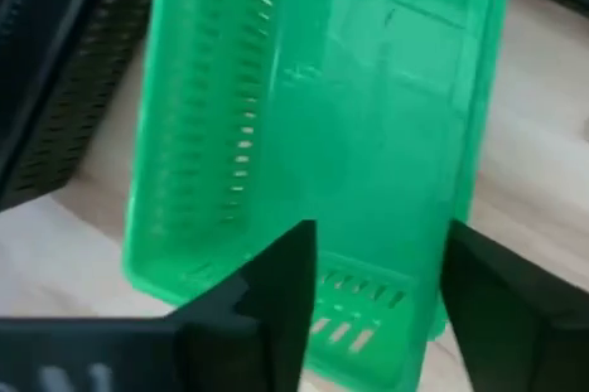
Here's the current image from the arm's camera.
1. I need to line up with the black basket seen at (40, 9). How far sideways? Tell me briefly.
Close to 19.4 cm to the left.
2. Tell me how far the end effector's fingertips are from the green basket seen at (322, 57). Answer in a sentence.
I estimate 10.1 cm.
3. What advance is still needed to bring the fingertips level with the black basket seen at (40, 9)? Tell me briefly.
Something like 17.0 cm.
4. Please tell me if, in the camera image, the end effector must shift up or down to be aimed at the black basket seen at (40, 9). Answer in a sentence.
It has to go up to point at the black basket seen at (40, 9).
